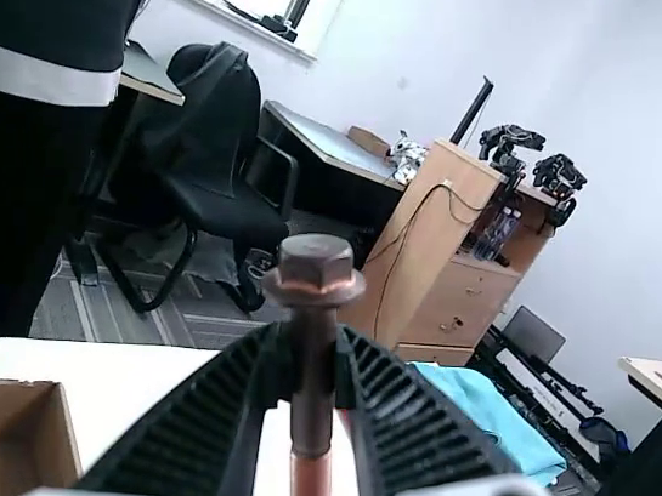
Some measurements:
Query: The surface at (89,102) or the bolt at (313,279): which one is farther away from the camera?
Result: The surface at (89,102)
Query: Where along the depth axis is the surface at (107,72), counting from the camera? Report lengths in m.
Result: 0.72 meters
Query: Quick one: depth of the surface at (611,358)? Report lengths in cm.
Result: 246 centimeters
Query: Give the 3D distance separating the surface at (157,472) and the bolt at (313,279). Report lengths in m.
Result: 0.05 meters
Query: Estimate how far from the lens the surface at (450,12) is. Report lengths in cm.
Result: 250 centimeters
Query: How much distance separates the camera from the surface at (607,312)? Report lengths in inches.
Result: 99 inches
